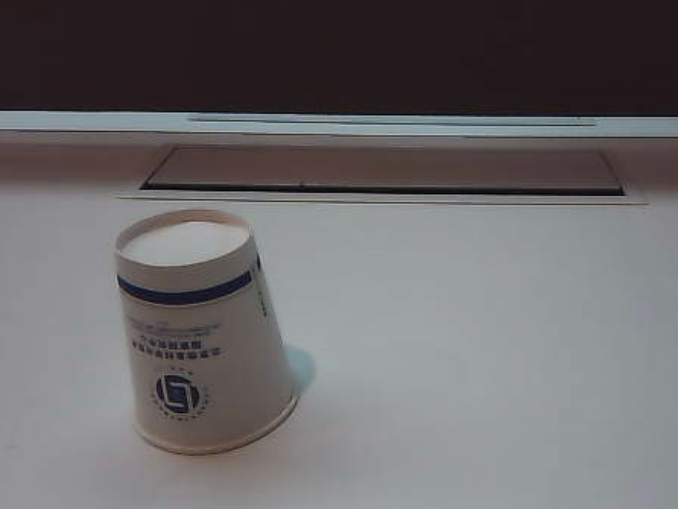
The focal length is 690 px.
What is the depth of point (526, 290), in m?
0.424
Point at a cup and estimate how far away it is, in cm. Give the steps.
Position in the image: (202, 335)
Endpoints: (190, 209), (224, 451)
Apparent size = √((224 - 190)² + (451 - 209)²) = 244 px
Physical size ≈ 10.7 cm
Distance = focal length · physical size / apparent size = 690 · 10.7 / 244 = 30.3 cm
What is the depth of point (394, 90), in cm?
61.3
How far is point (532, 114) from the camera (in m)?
0.626
